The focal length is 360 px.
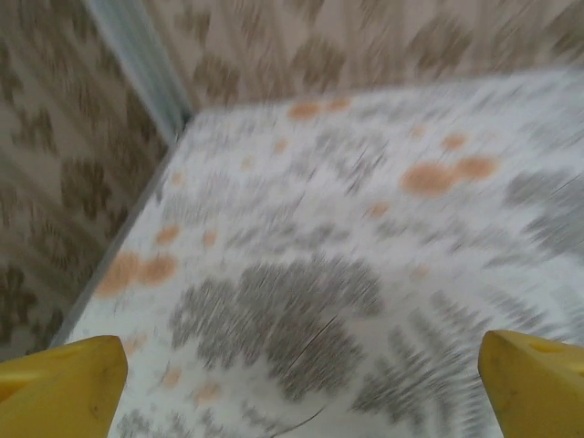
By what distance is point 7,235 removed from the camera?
12.04 inches

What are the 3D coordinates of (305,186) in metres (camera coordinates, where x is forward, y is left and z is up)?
(0.331, -0.009, 0.031)

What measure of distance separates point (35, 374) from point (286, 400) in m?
0.164

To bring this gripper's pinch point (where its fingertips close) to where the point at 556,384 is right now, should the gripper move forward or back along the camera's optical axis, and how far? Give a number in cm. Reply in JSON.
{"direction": "back", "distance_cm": 2.6}

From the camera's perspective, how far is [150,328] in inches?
10.40

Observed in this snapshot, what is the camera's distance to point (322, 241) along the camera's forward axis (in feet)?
0.929

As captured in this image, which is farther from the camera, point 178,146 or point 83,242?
point 178,146

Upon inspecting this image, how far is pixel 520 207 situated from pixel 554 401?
0.757 feet

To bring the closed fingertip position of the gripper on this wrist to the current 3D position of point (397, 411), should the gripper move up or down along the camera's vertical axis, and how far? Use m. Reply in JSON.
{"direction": "down", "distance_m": 0.071}

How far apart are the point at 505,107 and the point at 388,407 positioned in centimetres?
30.1

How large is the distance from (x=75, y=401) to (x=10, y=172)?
32.1cm

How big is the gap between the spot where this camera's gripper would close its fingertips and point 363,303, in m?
0.154

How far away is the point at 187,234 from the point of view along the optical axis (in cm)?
32.4

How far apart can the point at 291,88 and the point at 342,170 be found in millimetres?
201

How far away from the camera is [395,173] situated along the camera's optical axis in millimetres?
316

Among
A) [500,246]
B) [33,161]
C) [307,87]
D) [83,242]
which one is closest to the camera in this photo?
[500,246]

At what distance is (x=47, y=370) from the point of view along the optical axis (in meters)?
0.073

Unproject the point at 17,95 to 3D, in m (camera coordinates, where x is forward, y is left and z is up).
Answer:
(0.318, 0.251, 0.112)

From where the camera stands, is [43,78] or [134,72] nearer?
[43,78]

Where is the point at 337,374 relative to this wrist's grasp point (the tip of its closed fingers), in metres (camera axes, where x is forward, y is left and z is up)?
(0.119, -0.023, -0.059)

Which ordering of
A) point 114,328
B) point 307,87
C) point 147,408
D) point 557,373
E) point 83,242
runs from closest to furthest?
point 557,373 → point 147,408 → point 114,328 → point 83,242 → point 307,87

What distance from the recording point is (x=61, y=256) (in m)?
0.355

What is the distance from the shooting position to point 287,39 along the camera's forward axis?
16.97 inches

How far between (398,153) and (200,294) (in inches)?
8.48

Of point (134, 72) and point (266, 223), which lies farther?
point (134, 72)

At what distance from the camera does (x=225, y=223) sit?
0.322 m

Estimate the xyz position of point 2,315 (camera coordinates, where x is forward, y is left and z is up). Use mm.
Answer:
(300, 249, -81)
